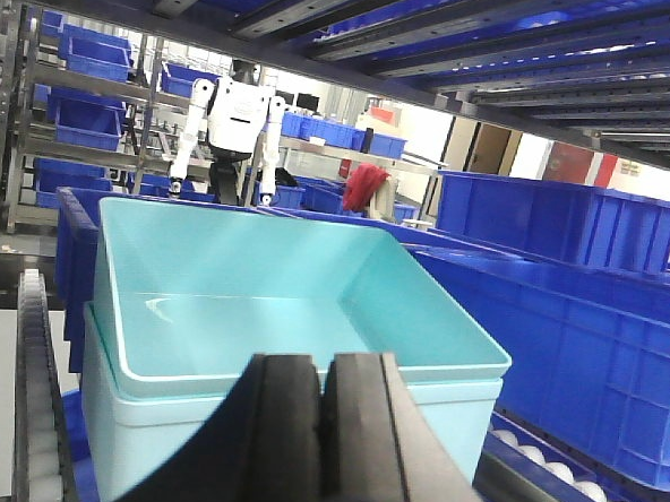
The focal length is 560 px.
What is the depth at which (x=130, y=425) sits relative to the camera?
0.326m

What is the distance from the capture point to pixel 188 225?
538 millimetres

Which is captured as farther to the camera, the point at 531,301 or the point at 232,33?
the point at 232,33

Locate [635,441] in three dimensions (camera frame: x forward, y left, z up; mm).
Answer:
(577, -296, -188)

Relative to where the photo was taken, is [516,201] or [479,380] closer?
[479,380]

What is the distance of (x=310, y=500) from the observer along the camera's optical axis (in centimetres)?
7.6

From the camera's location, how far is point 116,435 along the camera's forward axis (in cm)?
32.5

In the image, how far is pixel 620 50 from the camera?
0.871 meters

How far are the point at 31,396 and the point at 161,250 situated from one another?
0.183 m

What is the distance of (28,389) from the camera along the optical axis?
1.762 feet

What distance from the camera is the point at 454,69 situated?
110.7 cm

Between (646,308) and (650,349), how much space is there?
468mm

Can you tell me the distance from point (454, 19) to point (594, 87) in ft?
1.494

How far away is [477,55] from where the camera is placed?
99.0cm

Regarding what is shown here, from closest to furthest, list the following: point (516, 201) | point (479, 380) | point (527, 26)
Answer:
point (479, 380) < point (527, 26) < point (516, 201)

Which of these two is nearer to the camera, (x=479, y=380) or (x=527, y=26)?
(x=479, y=380)

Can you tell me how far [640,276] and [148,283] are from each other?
96.4 cm

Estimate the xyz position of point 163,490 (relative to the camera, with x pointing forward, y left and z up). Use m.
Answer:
(0.074, 0.023, -0.031)

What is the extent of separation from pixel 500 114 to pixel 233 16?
0.740 meters

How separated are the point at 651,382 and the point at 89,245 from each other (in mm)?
554

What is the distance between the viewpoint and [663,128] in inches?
50.93

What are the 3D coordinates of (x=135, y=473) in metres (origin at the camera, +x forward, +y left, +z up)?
(0.332, 0.118, -0.131)

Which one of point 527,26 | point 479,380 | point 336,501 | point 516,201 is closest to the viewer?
point 336,501
